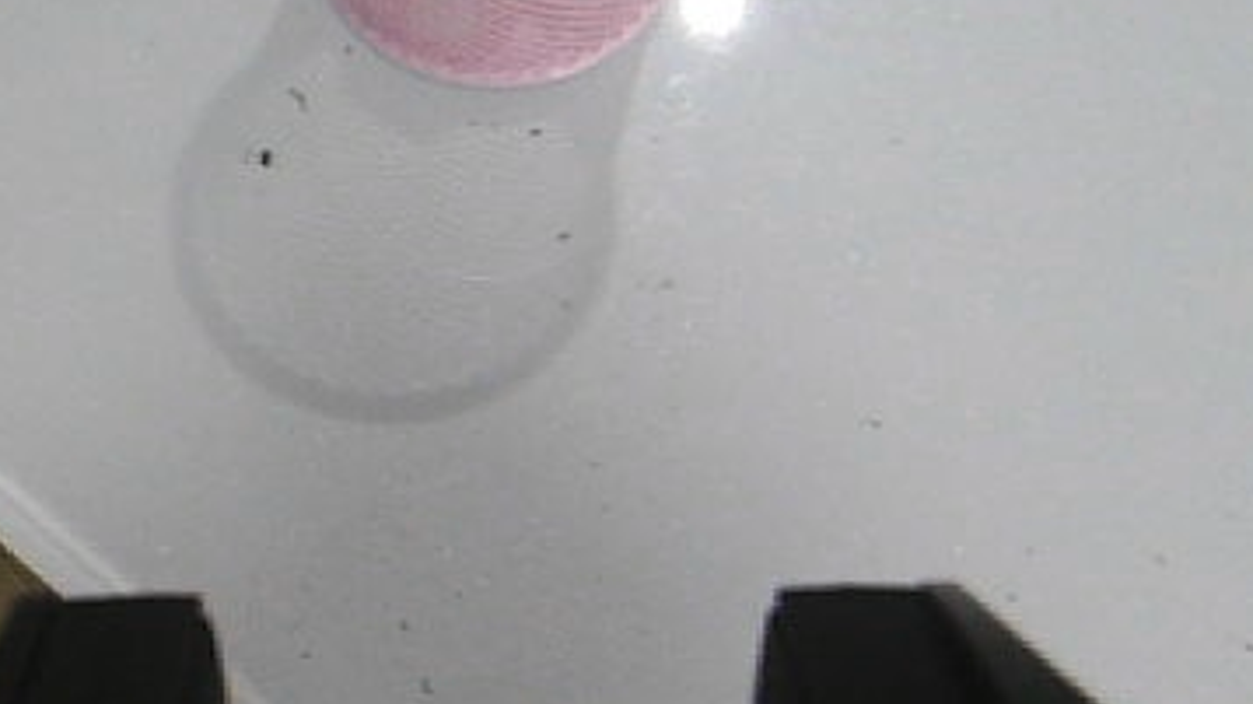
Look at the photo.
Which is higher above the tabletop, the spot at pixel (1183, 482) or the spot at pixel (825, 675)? It's the spot at pixel (825, 675).
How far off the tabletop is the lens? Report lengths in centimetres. The camera is at 32.9 centimetres.
